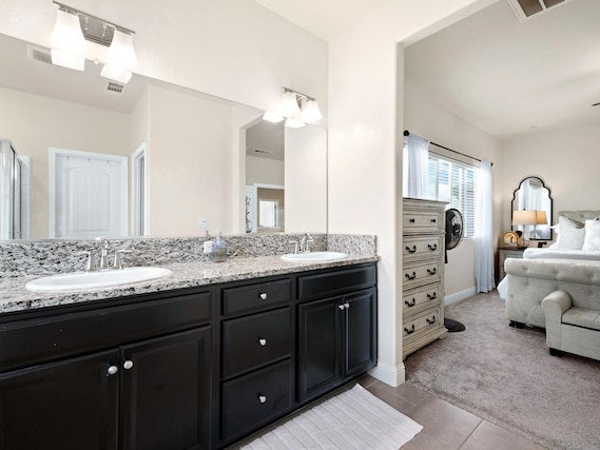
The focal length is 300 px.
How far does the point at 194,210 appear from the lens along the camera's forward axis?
6.46 feet

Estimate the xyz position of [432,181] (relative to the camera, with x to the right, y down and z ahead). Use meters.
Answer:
(1.78, -0.58, 3.89)

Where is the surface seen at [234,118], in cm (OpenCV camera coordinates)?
(-46, -76, 214)

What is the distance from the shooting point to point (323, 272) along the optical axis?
6.16 ft

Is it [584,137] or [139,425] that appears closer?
[139,425]

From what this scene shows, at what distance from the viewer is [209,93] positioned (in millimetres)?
2000

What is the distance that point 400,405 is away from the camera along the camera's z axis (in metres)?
1.88

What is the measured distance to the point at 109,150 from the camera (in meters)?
1.69

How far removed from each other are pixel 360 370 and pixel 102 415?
60.1 inches

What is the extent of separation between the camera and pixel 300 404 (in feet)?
5.79

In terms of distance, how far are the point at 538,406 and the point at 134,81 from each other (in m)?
3.13

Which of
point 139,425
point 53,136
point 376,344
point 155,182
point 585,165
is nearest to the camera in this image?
point 139,425

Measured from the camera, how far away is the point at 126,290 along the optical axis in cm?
119

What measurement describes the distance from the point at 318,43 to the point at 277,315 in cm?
227

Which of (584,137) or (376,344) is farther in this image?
(584,137)

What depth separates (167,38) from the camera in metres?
1.81

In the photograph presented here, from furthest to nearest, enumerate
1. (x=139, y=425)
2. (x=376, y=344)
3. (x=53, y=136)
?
(x=376, y=344)
(x=53, y=136)
(x=139, y=425)

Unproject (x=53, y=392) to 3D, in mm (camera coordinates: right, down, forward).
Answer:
(-866, 591, 1089)

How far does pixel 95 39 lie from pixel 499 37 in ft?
9.79

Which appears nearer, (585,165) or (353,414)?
(353,414)

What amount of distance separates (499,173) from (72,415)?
6.48 metres

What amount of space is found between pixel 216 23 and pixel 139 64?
0.62 m

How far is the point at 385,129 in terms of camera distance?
84.8 inches
